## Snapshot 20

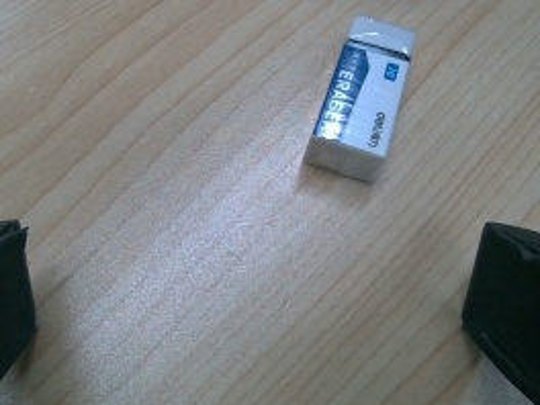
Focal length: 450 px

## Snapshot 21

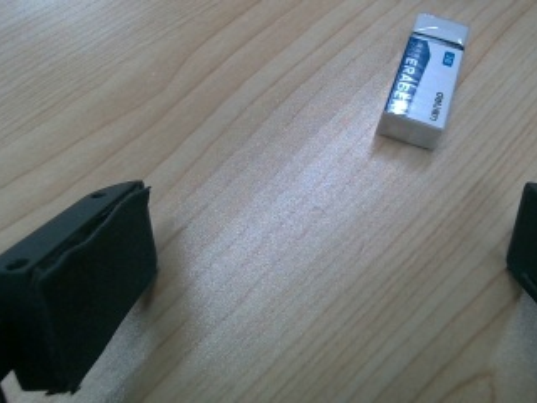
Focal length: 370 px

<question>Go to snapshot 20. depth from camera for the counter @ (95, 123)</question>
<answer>11.6 centimetres</answer>
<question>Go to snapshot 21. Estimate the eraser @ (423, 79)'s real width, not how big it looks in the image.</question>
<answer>1.7 centimetres</answer>
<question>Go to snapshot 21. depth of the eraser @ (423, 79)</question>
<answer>10.6 centimetres</answer>
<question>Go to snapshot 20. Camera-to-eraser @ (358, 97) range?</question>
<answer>10.6 centimetres</answer>
